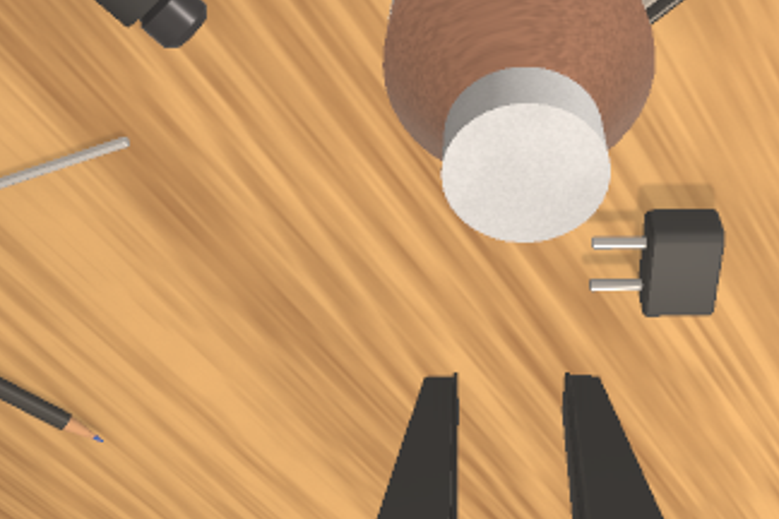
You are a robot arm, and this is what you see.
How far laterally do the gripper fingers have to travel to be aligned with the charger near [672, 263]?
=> right by 6.2 cm
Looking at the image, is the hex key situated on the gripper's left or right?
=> left
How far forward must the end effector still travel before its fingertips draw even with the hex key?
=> 18.2 cm
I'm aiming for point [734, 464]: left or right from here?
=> right
